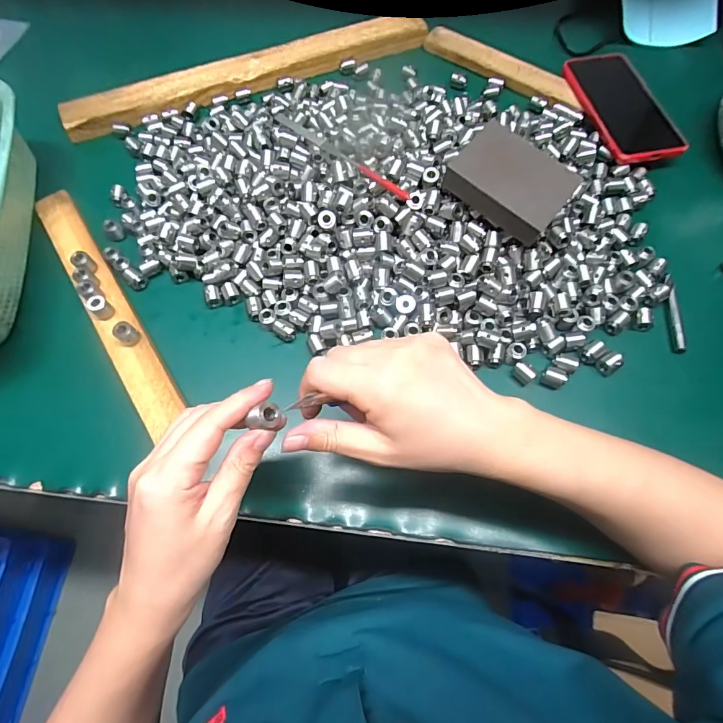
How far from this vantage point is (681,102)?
0.501 m

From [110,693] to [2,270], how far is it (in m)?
0.352

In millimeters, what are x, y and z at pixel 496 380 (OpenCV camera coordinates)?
(126, 18, 391)

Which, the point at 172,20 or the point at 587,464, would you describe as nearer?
the point at 587,464

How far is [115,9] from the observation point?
798mm

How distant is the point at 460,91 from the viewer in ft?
1.673

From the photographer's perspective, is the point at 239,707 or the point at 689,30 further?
the point at 689,30

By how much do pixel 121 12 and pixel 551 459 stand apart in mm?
1082

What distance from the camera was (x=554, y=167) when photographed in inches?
14.38

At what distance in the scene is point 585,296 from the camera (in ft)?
1.253

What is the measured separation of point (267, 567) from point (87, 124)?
21.41 inches

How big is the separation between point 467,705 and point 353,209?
37.1 centimetres

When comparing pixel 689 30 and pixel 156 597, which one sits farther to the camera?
pixel 689 30

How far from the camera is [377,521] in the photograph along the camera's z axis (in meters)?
0.324

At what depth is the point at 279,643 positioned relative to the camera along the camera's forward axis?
0.837ft

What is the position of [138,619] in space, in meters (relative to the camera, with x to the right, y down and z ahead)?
(-0.117, 0.136, 0.222)

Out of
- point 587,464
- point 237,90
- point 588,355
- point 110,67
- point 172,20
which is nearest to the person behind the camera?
point 587,464

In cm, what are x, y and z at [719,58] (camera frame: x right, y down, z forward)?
(43.5, -36.8, 51.2)

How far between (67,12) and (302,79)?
0.546 metres

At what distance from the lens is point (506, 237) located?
1.275 ft

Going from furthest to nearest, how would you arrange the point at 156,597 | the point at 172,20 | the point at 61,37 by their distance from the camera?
the point at 172,20
the point at 61,37
the point at 156,597

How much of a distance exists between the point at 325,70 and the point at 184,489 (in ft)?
1.732

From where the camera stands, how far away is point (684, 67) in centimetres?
52.1
